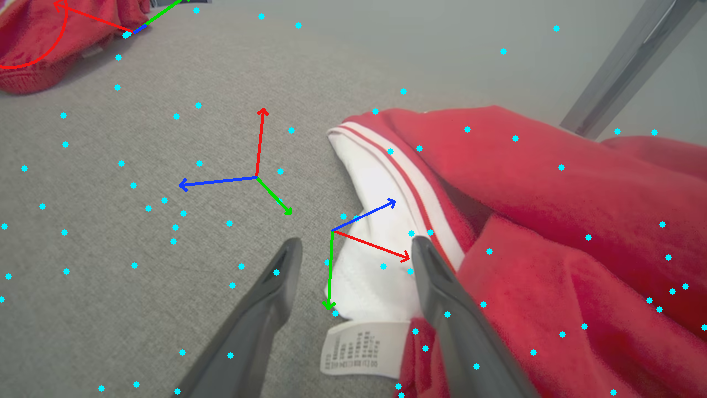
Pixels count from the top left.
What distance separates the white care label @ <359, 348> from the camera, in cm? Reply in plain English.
It's roughly 10.7 cm from the lens.
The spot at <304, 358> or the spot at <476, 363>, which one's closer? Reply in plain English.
Closer: the spot at <476, 363>
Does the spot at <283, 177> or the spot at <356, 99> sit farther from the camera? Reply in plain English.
The farther one is the spot at <356, 99>.
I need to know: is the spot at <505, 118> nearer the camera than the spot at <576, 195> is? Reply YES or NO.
NO
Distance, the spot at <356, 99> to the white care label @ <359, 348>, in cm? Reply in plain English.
The distance is about 19.8 cm.
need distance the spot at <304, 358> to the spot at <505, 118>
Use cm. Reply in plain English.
Around 16.4 cm.
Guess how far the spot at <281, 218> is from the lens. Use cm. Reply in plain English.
I'd estimate 15.1 cm.
